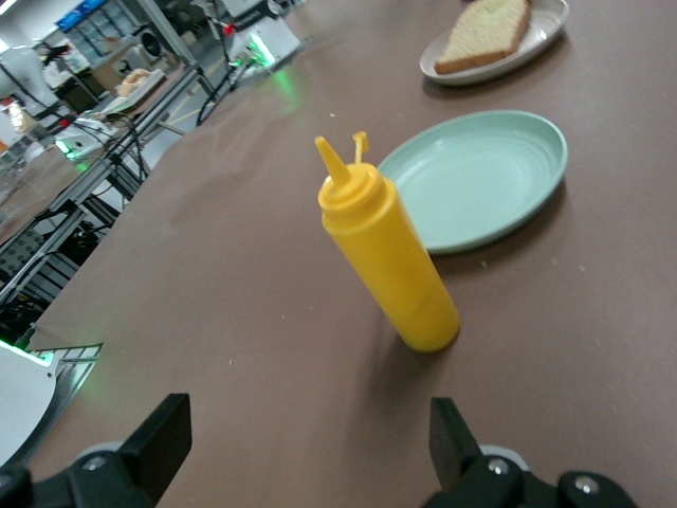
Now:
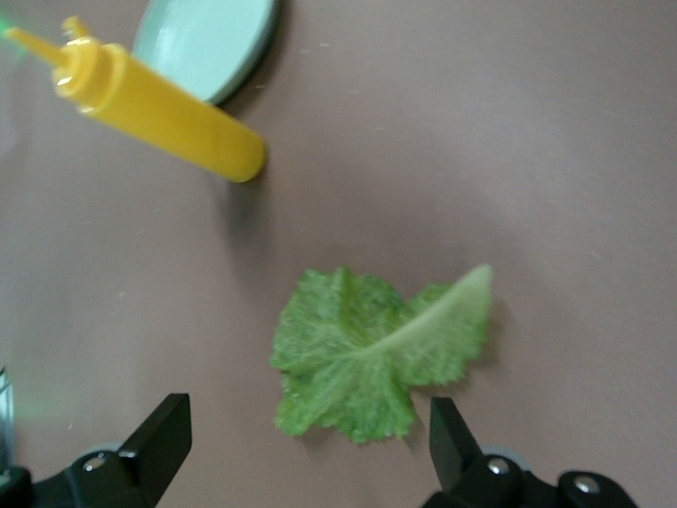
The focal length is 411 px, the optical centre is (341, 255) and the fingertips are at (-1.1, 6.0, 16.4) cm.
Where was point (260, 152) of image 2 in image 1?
[451, 334]
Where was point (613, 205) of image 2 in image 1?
out of view
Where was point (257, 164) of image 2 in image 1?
[440, 344]
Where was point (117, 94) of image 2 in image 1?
[367, 230]
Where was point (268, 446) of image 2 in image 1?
out of view
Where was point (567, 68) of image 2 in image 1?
out of view
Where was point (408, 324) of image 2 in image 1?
out of view
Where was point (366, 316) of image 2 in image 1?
out of view
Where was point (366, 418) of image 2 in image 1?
out of view
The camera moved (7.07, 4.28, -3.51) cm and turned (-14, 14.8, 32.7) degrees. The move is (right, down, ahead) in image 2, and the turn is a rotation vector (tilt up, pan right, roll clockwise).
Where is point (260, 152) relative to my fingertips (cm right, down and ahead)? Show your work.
In image 1: (451, 334)
Lens distortion: small
With the camera's turn undone = (451, 334) rotated by (14, -14.8, -32.7) degrees = (344, 196)
Shift in x = 344 - 260 = 84 px
Pixels from centre = 344 - 341 = 3 px
Depth = (focal length × move right - pixels from centre × move ahead) / shift = (411 × 7.07 - 3 × (-3.51)) / 84 = (2905.77 - (-10.53)) / 84 = 2916.3 / 84 = 34.7 cm
Right of the camera = (x - centre x) × depth / focal length = (260 - 341) × 34.7 / 411 = -6.8 cm
Down from the camera = (y - centre y) × depth / focal length = (152 - 255) × 34.7 / 411 = -8.7 cm
Offset = (right, down, depth) - fingertips = (-6.8, -8.7, 34.7) - (-1.1, 6.0, 16.4) = (-5.7, -14.7, 18.3) cm
Would the fingertips close on that exact spot? no
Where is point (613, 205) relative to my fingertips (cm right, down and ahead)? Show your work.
In image 1: out of view, so can't triangulate
Estimated depth ≈ 21.7 cm
Right of the camera ≈ 14.5 cm
Down from the camera ≈ -2.7 cm
Offset = (right, down, depth) - fingertips = (14.5, -2.7, 21.7) - (-1.1, 6.0, 16.4) = (15.6, -8.7, 5.3) cm
Would the fingertips close on that exact spot? no
